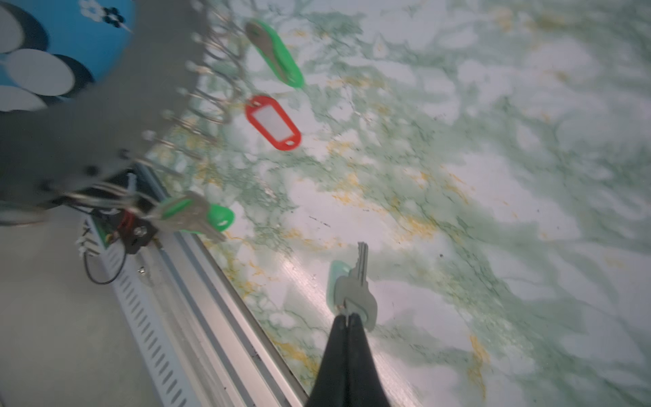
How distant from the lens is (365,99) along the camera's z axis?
0.889 feet

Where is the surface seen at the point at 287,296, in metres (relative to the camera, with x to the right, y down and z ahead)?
(-0.059, 0.099, 0.240)

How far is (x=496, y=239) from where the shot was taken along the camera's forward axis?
7.79 inches

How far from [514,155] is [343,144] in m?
0.167

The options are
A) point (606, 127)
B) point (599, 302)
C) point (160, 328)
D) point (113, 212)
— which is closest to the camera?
point (599, 302)

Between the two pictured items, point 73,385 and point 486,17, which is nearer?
point 486,17

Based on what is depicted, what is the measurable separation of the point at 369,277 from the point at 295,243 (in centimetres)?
8.8

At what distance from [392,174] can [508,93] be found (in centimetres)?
13.3

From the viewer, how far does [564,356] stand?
0.167 meters

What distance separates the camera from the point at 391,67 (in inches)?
10.68

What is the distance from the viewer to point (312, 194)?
260mm

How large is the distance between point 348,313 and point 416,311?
129mm

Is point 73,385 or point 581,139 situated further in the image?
point 73,385

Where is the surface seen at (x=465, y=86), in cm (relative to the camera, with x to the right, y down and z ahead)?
(12.6, -10.9, 23.9)

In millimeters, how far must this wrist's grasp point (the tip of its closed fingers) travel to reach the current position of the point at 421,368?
143

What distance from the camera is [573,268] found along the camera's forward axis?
178mm

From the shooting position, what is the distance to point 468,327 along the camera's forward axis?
18.8cm

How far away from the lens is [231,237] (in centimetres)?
27.9

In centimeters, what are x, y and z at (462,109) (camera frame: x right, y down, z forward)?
(12.1, -8.4, 23.4)

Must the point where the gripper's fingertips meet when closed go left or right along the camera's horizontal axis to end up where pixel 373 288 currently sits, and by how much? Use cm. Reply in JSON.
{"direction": "right", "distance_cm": 2.9}

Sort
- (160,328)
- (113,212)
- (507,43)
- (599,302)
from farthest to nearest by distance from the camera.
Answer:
1. (113,212)
2. (160,328)
3. (507,43)
4. (599,302)

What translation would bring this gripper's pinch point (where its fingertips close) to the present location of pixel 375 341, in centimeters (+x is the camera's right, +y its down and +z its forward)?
(2.9, 7.2, 11.1)

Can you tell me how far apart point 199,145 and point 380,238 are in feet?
0.961

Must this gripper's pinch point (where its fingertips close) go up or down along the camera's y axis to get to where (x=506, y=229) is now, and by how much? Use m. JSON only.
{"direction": "up", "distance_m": 0.024}

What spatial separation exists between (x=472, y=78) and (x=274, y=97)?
9.55 inches

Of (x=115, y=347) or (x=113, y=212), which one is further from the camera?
(x=113, y=212)

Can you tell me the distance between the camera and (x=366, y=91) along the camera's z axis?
0.273 metres
